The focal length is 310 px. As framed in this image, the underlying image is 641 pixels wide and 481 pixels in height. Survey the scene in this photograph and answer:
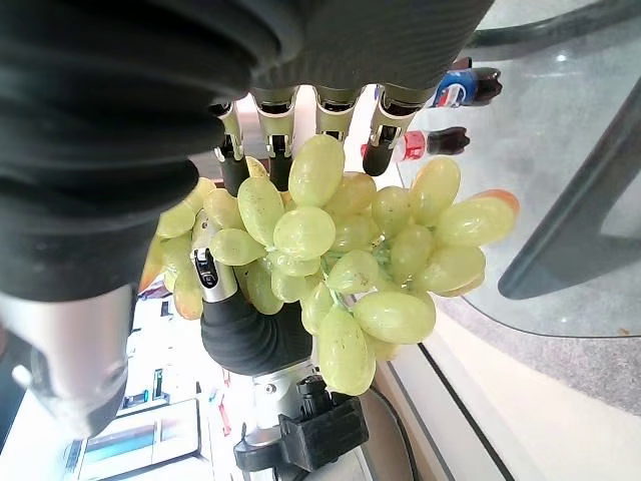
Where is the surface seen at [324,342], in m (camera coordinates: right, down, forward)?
(0.007, 0.032, 0.120)

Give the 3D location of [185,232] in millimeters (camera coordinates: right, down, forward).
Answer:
(-59, -12, 154)

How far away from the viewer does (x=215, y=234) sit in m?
0.139

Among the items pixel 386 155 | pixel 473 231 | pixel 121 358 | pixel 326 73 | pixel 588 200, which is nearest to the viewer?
pixel 121 358

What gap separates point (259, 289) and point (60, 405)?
96 millimetres

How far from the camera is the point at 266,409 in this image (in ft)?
0.606

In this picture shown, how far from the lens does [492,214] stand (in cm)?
11.0

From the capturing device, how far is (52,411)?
0.072m

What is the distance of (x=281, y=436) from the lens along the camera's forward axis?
0.606 feet

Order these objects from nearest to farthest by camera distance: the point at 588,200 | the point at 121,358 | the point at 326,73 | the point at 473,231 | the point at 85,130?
the point at 85,130
the point at 121,358
the point at 326,73
the point at 473,231
the point at 588,200

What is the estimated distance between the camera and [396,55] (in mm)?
84

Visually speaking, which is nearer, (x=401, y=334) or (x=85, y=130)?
(x=85, y=130)

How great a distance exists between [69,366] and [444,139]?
2.177 feet

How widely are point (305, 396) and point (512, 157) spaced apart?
60.8 centimetres

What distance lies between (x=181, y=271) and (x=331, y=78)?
0.362 ft

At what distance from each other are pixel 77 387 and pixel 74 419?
0.50 inches

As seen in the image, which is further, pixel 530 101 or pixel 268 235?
pixel 530 101

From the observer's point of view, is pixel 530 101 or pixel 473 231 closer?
pixel 473 231

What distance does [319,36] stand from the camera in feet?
0.238

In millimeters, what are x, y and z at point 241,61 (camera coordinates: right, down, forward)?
(-13, -40, 65)

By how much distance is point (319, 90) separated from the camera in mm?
122

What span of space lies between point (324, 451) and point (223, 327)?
0.284 feet

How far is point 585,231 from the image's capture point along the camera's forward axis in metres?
0.483
